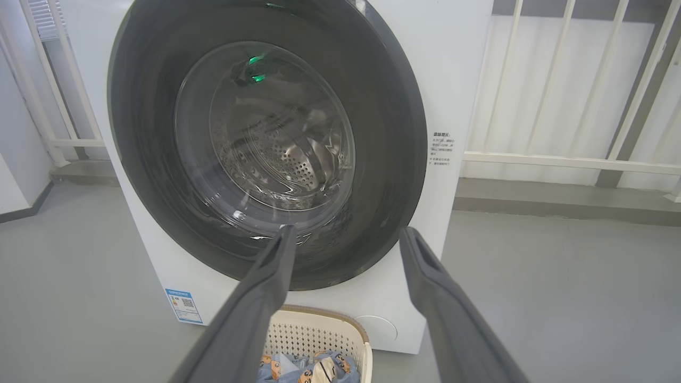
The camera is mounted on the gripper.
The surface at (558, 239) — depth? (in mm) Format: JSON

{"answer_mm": 929}

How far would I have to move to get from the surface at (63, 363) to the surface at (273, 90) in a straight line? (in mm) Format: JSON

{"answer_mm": 736}

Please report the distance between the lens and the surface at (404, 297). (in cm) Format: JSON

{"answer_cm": 46.5}

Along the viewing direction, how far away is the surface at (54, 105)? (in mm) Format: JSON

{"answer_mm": 1247}

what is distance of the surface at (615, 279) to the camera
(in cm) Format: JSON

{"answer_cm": 74.0}

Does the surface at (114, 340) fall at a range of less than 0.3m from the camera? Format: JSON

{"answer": false}

